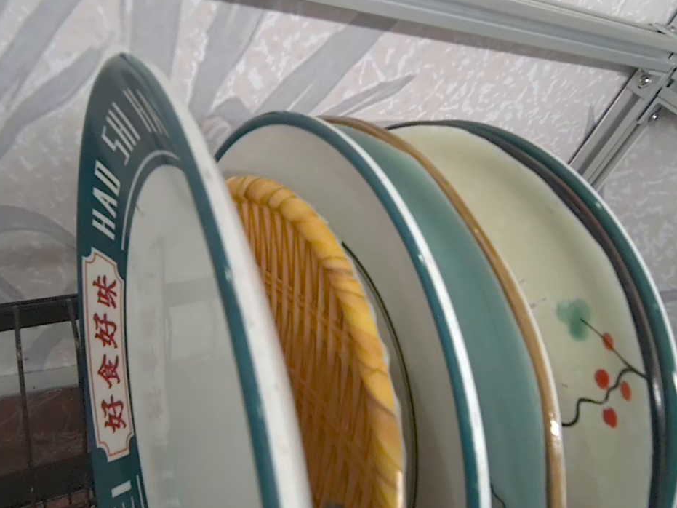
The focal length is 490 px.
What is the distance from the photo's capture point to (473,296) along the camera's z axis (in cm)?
12.0

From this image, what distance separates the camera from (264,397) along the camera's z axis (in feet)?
0.216

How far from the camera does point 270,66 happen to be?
379mm

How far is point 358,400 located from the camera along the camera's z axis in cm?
12.6

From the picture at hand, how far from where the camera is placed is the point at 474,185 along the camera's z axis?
0.180 metres

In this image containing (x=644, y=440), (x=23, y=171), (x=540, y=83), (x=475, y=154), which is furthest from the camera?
(x=540, y=83)

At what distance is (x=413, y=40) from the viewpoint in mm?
421

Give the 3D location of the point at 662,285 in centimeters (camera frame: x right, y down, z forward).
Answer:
(36.4, 3.3, 58.7)

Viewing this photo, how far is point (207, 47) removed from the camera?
34.7 centimetres

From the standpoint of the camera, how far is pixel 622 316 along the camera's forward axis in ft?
0.490

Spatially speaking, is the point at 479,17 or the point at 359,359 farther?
the point at 479,17

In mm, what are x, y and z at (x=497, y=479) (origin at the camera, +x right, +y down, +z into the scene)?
(36, 48, 116)

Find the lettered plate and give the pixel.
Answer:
(178, 337)

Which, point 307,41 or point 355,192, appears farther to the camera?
point 307,41

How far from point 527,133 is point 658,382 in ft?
1.551

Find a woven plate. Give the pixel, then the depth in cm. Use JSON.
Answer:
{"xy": [329, 337], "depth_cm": 13.7}

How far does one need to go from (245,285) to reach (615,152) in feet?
2.120

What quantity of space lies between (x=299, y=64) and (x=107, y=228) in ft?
0.817

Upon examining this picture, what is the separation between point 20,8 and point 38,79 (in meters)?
0.043
